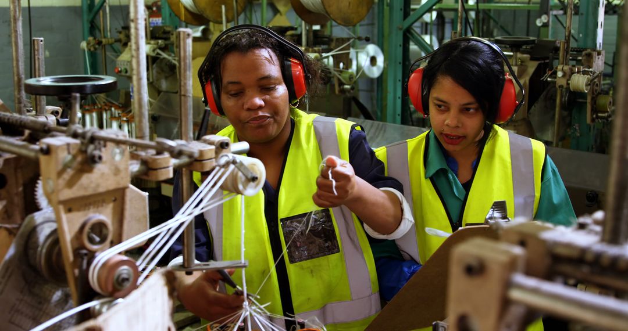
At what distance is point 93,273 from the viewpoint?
3.37ft

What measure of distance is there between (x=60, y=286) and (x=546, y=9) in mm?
4994

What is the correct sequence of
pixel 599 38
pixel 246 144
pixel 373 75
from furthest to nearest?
1. pixel 373 75
2. pixel 599 38
3. pixel 246 144

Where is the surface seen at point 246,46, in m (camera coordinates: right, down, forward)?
(-0.19, -0.33, 1.75)

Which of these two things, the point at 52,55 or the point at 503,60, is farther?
the point at 52,55

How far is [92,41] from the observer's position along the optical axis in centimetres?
538

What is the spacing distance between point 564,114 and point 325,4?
5.38 feet

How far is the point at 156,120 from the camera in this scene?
15.5 ft

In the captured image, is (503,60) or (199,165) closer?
(199,165)

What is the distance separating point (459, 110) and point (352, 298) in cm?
63

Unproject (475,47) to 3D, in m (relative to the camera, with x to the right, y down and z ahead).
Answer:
(0.49, -0.36, 1.87)

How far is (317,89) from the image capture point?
2.10 meters

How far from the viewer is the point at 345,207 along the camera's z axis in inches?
72.2

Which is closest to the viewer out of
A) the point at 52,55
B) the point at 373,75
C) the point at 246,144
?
the point at 246,144

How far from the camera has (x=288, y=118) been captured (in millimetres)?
1872

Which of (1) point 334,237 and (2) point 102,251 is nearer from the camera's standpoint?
(2) point 102,251

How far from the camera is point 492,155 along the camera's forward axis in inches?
75.5

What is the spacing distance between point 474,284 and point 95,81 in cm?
89

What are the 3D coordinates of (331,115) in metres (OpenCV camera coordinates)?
(0.14, -0.39, 4.83)

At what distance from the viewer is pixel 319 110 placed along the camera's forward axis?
4965mm

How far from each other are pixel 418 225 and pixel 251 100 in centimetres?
65

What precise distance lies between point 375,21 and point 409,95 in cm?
565

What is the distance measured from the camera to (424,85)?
1.95m
